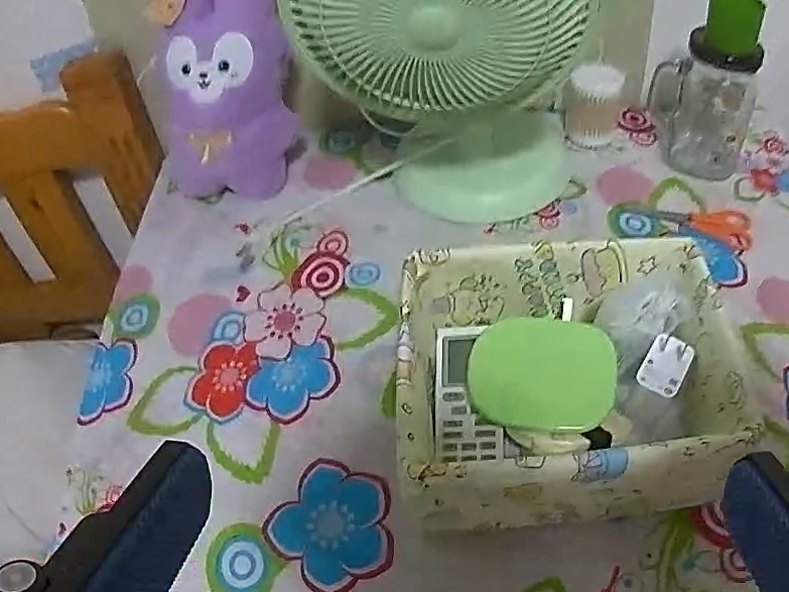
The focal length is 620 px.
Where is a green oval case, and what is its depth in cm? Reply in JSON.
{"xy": [542, 376], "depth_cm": 37.3}
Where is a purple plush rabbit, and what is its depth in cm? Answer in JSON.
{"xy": [223, 84], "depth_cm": 51.7}
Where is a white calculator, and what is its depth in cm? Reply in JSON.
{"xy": [461, 401], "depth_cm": 39.8}
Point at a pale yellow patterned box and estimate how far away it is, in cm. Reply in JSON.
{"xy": [585, 488], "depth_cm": 31.0}
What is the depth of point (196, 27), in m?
0.507
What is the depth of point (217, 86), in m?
0.516
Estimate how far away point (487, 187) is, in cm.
56.2
